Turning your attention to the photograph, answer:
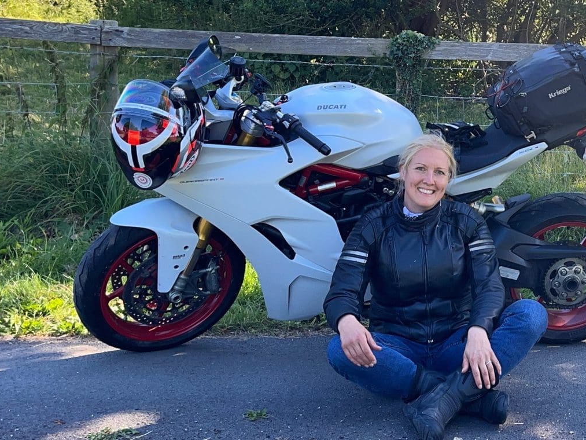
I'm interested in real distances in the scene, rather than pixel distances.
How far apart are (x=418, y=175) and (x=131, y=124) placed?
46.6 inches

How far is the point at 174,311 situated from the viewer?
11.9 ft

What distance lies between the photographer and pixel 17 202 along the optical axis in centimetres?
543

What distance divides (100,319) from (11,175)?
2435mm

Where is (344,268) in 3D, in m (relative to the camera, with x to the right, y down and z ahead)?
(0.21, 0.20, 2.98)

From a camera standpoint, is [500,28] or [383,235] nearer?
[383,235]

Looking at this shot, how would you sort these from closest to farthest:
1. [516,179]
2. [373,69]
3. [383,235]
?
[383,235] → [516,179] → [373,69]

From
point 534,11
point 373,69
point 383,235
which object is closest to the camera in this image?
point 383,235

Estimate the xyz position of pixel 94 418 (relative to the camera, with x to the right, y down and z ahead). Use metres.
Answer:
(-0.78, 0.78, 2.98)

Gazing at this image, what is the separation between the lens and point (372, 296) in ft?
10.4

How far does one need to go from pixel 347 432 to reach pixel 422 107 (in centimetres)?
406

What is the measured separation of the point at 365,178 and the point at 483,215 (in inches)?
24.3

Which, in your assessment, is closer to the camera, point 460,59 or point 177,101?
point 177,101

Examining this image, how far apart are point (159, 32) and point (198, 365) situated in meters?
3.02

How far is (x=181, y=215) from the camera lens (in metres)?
3.42

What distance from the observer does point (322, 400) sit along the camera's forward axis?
3118 mm

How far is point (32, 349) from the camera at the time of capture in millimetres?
3774

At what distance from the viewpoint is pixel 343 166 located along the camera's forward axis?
11.2 feet

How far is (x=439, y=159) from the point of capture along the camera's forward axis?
9.68 ft

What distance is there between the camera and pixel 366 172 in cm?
344

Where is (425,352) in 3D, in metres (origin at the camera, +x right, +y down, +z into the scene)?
(0.54, 0.54, 2.99)

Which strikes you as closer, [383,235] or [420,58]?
[383,235]

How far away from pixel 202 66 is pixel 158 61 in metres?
5.39
